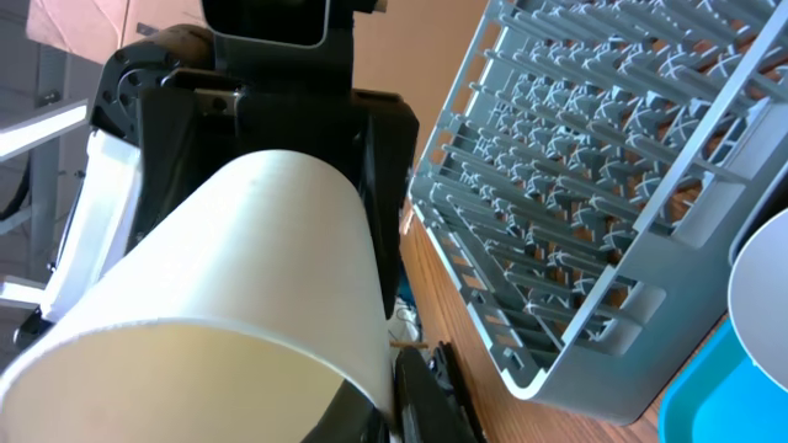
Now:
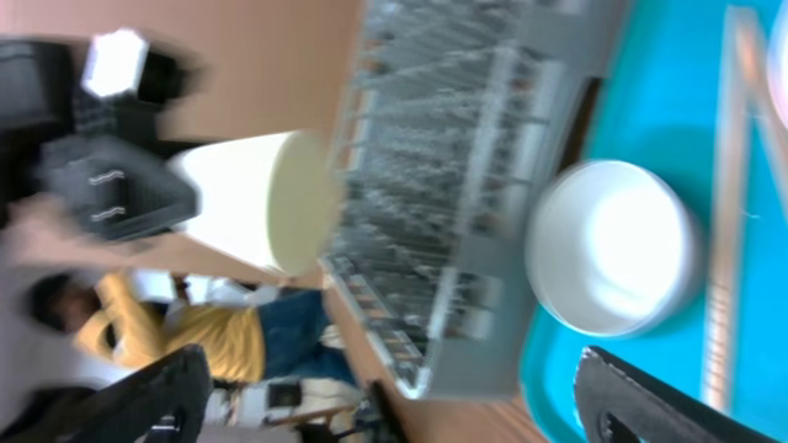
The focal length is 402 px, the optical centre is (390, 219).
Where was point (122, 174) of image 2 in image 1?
moved
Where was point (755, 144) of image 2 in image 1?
out of view
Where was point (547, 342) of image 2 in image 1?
[705, 381]
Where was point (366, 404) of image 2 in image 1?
[433, 363]
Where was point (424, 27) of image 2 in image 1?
out of view
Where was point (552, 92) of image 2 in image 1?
out of view
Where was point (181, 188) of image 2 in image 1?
moved
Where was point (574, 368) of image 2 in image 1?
[744, 426]
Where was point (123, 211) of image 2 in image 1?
moved
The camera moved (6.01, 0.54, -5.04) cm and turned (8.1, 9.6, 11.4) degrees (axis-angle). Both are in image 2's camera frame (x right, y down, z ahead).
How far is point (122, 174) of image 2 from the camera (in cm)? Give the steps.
Same point in image 1: it moved, so can't triangulate
Depth by eye ≈ 21.9 cm
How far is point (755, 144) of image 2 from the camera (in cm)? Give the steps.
Same point in image 1: out of view, so can't triangulate
Depth by eye ≈ 23.6 cm
